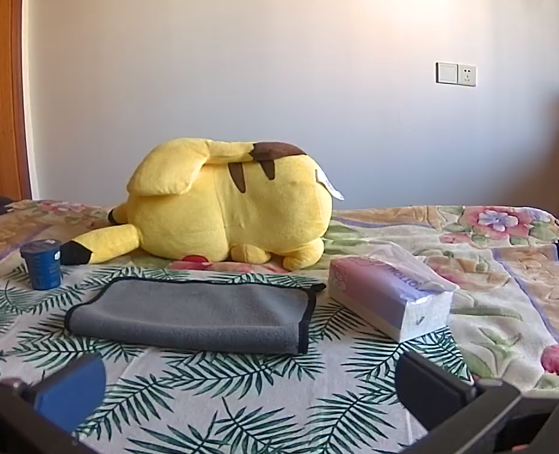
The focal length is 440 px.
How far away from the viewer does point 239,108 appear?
1.736 meters

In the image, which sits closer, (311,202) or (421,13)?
(311,202)

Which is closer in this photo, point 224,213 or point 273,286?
point 273,286

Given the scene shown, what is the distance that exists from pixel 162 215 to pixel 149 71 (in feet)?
3.971

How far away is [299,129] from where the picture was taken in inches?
68.22

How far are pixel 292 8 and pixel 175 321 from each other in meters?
1.475

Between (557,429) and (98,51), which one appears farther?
(98,51)

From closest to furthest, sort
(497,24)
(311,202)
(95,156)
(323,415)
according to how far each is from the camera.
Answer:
(323,415) < (311,202) < (497,24) < (95,156)

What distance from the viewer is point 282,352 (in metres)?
0.458

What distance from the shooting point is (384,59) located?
1.616m

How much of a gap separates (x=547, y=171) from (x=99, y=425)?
1.886 meters

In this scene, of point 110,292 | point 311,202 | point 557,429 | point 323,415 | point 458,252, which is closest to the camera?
point 557,429

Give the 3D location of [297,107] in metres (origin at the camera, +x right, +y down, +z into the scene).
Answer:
(0.075, -0.472, 1.708)

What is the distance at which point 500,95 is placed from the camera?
5.198ft

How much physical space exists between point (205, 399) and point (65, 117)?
1.827m

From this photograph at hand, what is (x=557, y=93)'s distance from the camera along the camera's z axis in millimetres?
1537

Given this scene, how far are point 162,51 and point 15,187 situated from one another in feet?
2.996

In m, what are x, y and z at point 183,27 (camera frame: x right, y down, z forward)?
(-0.381, -0.827, 1.660)

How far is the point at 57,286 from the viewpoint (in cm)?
61.3

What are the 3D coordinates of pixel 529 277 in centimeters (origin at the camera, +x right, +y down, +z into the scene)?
(45.9, 8.6, 71.5)

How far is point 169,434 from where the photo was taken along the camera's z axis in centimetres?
33.4

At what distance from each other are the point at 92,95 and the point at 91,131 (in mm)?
166

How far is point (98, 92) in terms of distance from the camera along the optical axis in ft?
5.815
